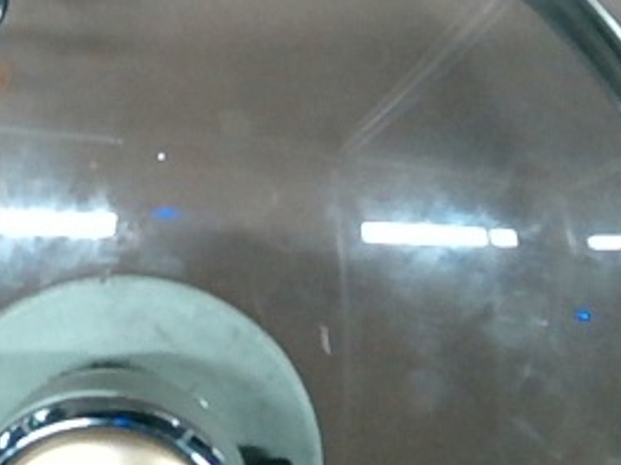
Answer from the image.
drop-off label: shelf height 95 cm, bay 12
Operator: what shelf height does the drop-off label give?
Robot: 95 cm
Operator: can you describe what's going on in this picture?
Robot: it's a blurry close-up of a shiny, brownish-grey surface that looks like a glass lid, with bright white light reflections across it. a pale grey-green disc with a rounded, chrome-ringed piece sits at the bottom left, and part of a dark, shiny curved rim shows at the top right.
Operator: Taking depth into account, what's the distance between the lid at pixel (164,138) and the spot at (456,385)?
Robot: 8.9 cm
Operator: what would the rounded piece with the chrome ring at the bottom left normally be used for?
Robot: it looks like a knob, which is normally used for gripping and lifting something.
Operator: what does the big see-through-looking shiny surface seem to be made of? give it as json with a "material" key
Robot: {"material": "glass"}
